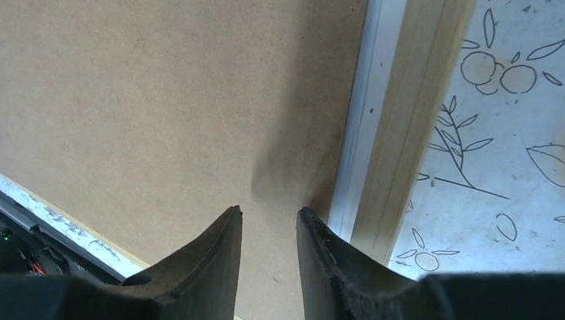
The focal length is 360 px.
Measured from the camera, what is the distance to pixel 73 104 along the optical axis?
20.0 cm

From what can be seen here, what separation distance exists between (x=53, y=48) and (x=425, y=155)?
191mm

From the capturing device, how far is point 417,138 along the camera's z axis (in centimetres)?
12.0

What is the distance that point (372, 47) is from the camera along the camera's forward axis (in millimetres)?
111

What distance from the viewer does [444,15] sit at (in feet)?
0.331

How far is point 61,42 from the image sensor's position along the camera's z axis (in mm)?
180

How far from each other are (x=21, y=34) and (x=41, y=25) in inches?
0.96

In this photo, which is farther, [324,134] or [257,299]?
[257,299]

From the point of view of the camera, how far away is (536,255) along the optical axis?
0.388ft

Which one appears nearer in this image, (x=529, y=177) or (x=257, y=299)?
(x=529, y=177)

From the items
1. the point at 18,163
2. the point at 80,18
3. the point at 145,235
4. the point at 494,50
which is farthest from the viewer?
the point at 18,163

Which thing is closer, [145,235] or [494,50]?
[494,50]

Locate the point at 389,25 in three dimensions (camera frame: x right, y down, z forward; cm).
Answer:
(3.1, -4.0, 10.7)

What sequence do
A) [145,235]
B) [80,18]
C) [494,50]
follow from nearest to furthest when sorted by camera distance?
[494,50] < [80,18] < [145,235]

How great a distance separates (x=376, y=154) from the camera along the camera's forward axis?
12.7cm

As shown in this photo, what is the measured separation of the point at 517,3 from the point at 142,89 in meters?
0.146

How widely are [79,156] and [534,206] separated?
9.30 inches

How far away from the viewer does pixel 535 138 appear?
0.342 feet

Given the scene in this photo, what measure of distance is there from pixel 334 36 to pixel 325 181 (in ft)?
0.178

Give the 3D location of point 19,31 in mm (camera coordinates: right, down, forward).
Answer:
(-148, -72, 195)

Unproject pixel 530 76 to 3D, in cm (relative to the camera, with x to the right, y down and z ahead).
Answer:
(6.7, -2.3, 9.8)

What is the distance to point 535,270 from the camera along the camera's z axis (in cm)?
12.1
